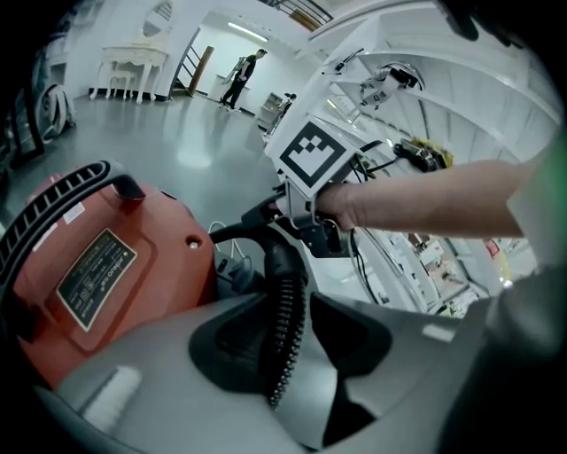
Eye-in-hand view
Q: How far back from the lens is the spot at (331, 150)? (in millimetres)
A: 111
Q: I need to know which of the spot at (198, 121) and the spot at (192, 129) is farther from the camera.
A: spot at (198, 121)
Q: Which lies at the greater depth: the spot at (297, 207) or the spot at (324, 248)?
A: spot at (324, 248)
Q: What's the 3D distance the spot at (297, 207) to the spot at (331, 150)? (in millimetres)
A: 68
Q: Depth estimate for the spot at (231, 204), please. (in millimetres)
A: 739
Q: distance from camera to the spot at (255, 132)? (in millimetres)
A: 2216
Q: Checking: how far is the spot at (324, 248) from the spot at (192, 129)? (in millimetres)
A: 1736
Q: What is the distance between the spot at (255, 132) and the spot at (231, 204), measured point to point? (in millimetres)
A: 2258
